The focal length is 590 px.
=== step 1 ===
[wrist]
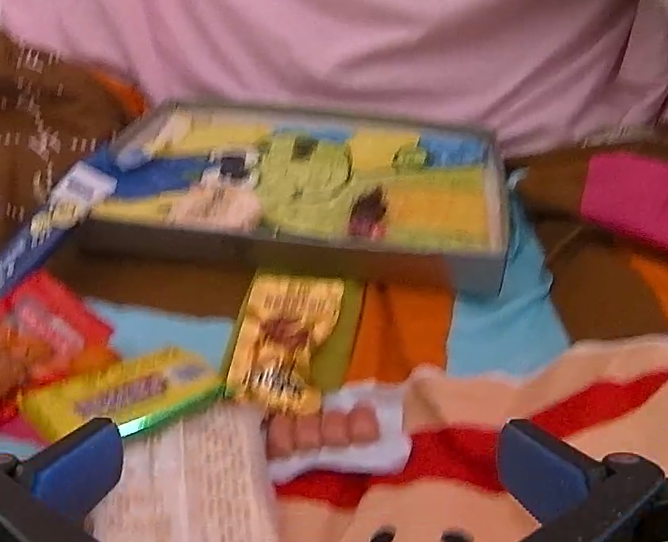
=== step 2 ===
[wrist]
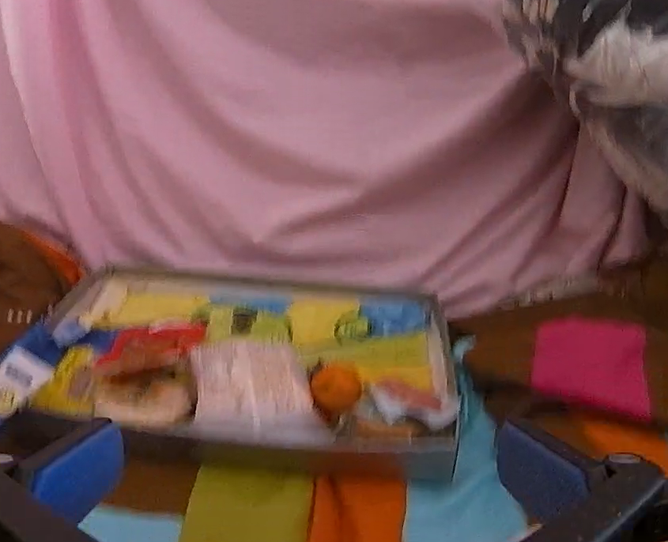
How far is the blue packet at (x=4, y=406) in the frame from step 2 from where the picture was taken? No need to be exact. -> 36 cm
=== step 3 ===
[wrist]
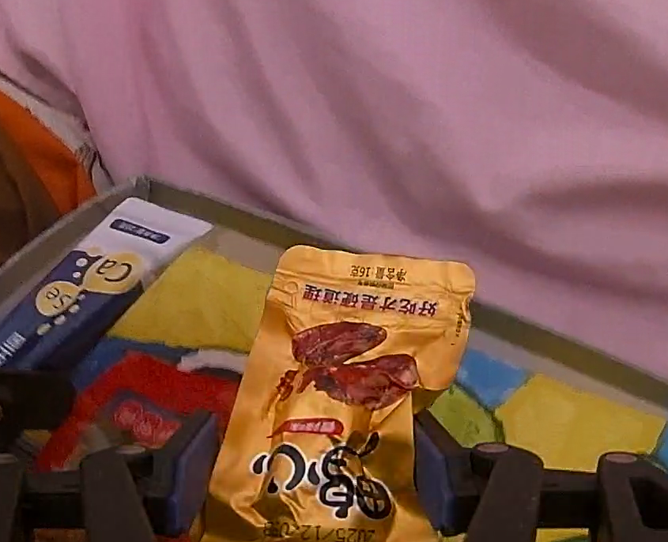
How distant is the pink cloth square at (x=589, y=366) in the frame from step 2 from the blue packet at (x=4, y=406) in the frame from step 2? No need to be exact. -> 41 cm
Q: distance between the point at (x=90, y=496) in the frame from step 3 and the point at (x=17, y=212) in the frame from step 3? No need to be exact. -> 21 cm
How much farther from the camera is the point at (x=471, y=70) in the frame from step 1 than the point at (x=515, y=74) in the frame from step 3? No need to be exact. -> 36 cm
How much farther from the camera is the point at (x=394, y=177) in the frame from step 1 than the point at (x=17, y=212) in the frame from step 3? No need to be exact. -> 29 cm
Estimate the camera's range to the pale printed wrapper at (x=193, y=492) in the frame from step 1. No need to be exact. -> 24 cm
